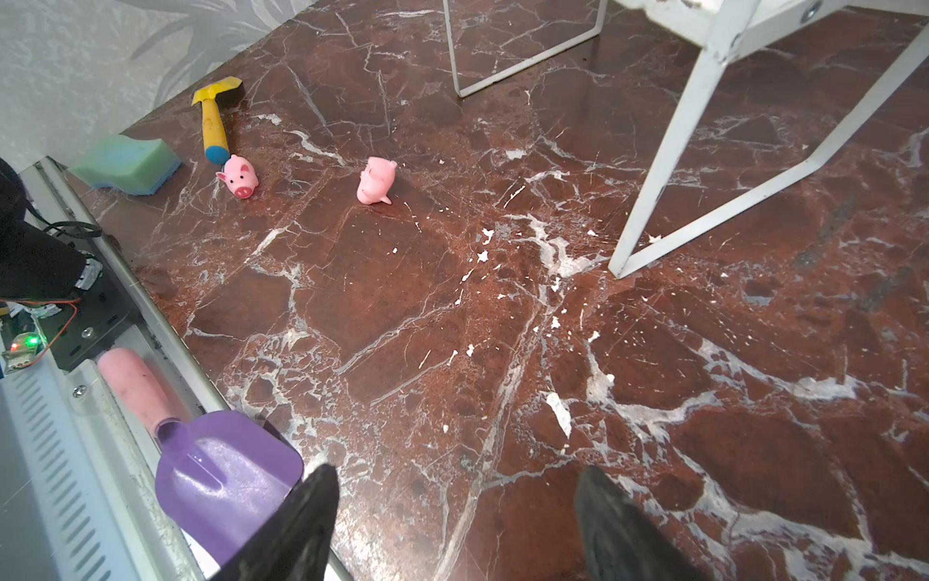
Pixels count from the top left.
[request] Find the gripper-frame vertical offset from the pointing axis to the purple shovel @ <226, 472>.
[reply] down: 10.9 cm
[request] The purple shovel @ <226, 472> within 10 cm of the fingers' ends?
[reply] no
